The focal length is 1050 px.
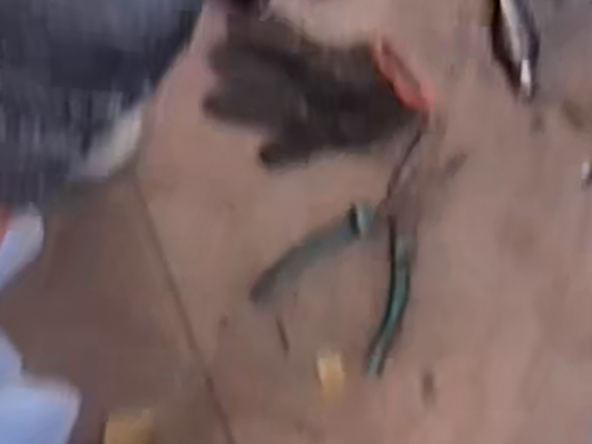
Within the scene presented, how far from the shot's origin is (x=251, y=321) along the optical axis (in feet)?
2.570

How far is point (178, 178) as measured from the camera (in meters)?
0.765

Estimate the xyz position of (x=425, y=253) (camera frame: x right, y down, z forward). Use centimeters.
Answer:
(9.7, 2.4, 78.6)

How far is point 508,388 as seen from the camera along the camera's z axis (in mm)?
795

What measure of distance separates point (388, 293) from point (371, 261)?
0.027 meters

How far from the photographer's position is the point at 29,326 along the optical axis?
744mm

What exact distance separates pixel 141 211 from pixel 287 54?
0.152m

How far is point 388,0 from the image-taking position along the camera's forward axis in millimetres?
757

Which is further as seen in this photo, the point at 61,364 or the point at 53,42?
the point at 61,364

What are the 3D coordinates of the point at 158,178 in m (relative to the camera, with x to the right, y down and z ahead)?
(-0.096, -0.031, 0.762)

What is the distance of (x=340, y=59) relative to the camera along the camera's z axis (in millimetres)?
723

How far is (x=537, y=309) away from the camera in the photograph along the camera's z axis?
0.784 meters

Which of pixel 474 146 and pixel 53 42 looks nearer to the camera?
pixel 53 42

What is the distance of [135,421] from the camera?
0.776 meters

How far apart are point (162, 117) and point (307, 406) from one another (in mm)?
237

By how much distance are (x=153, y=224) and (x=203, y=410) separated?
0.462ft

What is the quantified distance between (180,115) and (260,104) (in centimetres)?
5.6

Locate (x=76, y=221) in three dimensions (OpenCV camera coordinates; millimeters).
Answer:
(-148, -1, 747)

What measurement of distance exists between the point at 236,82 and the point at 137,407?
0.794 ft

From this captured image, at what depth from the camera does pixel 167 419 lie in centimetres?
78.2
